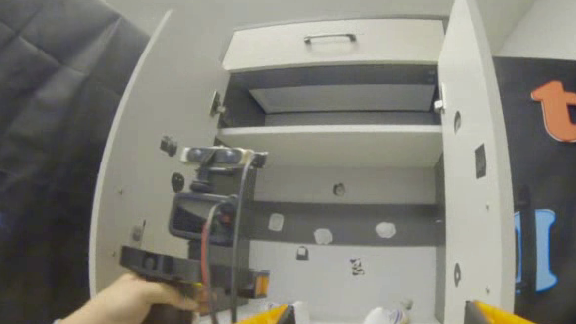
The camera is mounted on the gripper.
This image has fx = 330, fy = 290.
What's the range from the camera to the spot at (203, 145) in cm?

64 centimetres

Can you estimate how far the spot at (535, 140) is from the spot at (445, 135) in cm?

66 centimetres

Which is closer to where the photo was taken from, the spot at (423, 121) or the spot at (445, 135)?

the spot at (445, 135)

